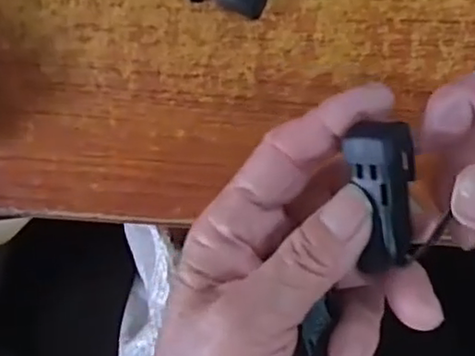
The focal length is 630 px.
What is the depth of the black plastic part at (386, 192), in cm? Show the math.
Edges: (373, 121), (394, 268)
Real size: about 4.9 cm
Size in the image = sqrt((394 - 373)^2 + (268 - 121)^2) = 148 px
Depth = focal length * real size / size in the image = 630 * 4.9 / 148 = 20.9 cm
